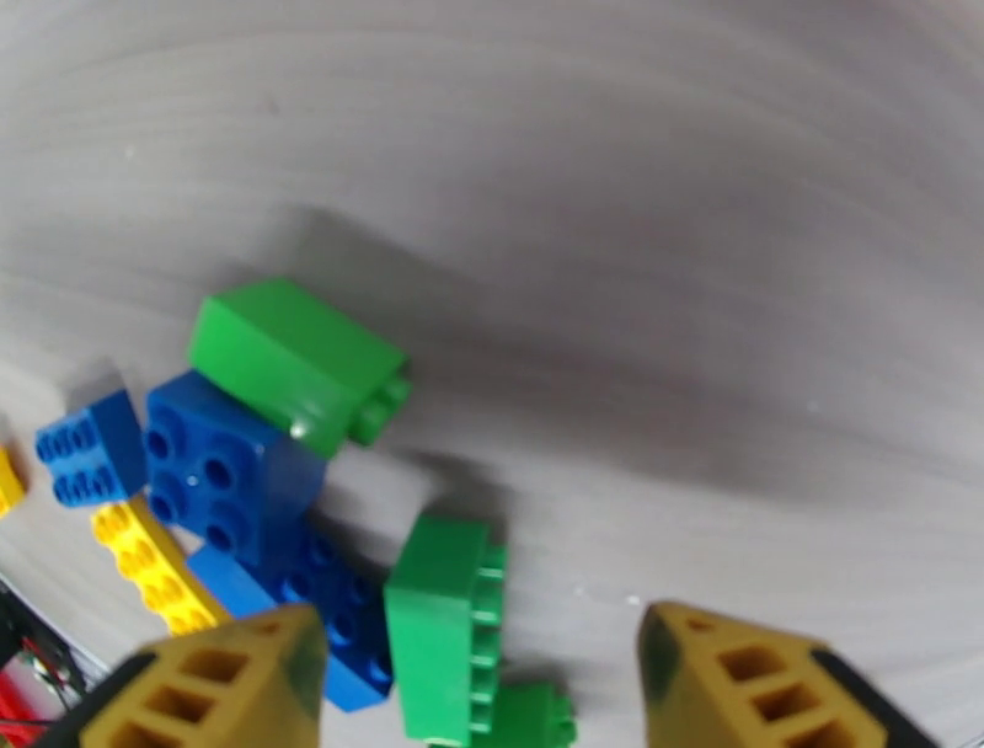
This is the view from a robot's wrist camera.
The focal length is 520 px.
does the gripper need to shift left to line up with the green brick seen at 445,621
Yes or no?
Yes
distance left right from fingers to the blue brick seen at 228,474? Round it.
About 5 centimeters to the left, I think.
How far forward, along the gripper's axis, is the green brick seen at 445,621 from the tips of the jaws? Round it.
Close to 1 centimeter.
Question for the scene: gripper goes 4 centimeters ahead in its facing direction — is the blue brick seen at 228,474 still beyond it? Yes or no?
No
